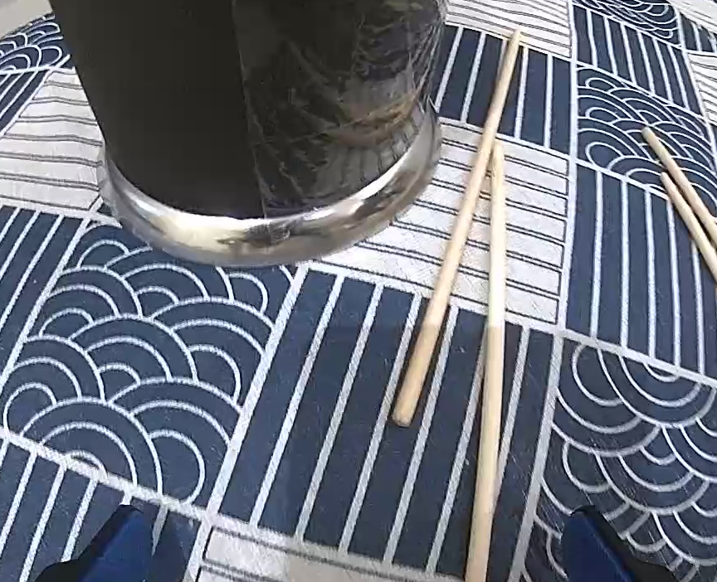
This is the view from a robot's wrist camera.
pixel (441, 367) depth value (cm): 13.0
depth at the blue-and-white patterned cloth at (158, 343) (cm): 12.9
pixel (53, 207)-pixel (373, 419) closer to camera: pixel (373, 419)
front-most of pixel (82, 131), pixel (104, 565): pixel (104, 565)
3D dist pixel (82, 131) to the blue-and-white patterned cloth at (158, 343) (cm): 10.1
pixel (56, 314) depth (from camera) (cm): 13.1
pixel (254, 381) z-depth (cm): 12.5
